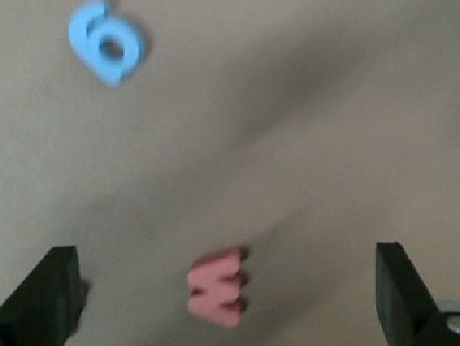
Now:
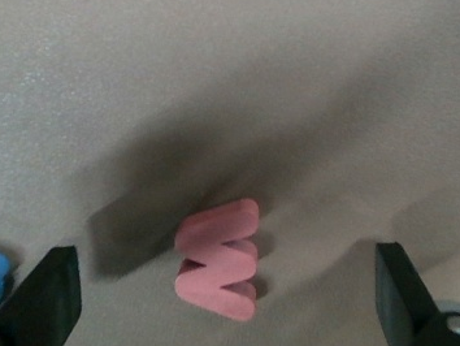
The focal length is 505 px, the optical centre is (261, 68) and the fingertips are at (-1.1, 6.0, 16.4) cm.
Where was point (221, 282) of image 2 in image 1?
[217, 303]
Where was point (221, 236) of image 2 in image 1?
[217, 274]
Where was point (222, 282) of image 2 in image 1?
[218, 303]
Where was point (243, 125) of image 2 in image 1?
[230, 192]
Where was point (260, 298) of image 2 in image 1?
[243, 312]
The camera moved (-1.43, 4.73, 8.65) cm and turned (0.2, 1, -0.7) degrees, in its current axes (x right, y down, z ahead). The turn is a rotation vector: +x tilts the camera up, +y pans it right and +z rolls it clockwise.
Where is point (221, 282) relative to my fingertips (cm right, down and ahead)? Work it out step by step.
In image 1: (217, 303)
Lens distortion: small
Without the rotation = (217, 303) rotated by (-0.2, -1, 0.7) degrees = (205, 305)
Shift in y = 305 - 282 = 23 px
Pixels from centre = 305 - 68 = 237 px
Depth = (focal length × move down - pixels from centre × move ahead) / shift = (505 × 4.73 - 237 × 8.65) / 23 = (2388.65 - 2050.05) / 23 = 338.6 / 23 = 14.7 cm
Right of the camera = (x - centre x) × depth / focal length = (221 - 261) × 14.7 / 505 = -1.2 cm
Down from the camera = (y - centre y) × depth / focal length = (282 - 68) × 14.7 / 505 = 6.2 cm
Offset = (right, down, depth) - fingertips = (-1.2, 6.2, 14.7) - (-1.1, 6.0, 16.4) = (-0.1, 0.2, -1.7) cm
Is that point where the fingertips would close? yes
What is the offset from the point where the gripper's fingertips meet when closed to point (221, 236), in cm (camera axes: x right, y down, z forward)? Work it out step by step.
In image 1: (217, 274)
Lens distortion: small
Without the rotation = (217, 274) rotated by (-0.2, -1, 0.7) degrees = (206, 276)
Shift in y = 276 - 236 = 40 px
Pixels from centre = 276 - 68 = 208 px
Depth = (focal length × move down - pixels from centre × move ahead) / shift = (505 × 4.73 - 208 × 8.65) / 40 = (2388.65 - 1799.2) / 40 = 589.45 / 40 = 14.7 cm
Right of the camera = (x - centre x) × depth / focal length = (221 - 261) × 14.7 / 505 = -1.2 cm
Down from the camera = (y - centre y) × depth / focal length = (236 - 68) × 14.7 / 505 = 4.9 cm
Offset = (right, down, depth) - fingertips = (-1.2, 4.9, 14.7) - (-1.1, 6.0, 16.4) = (-0.1, -1.1, -1.7) cm
Is that point where the fingertips would close? maybe
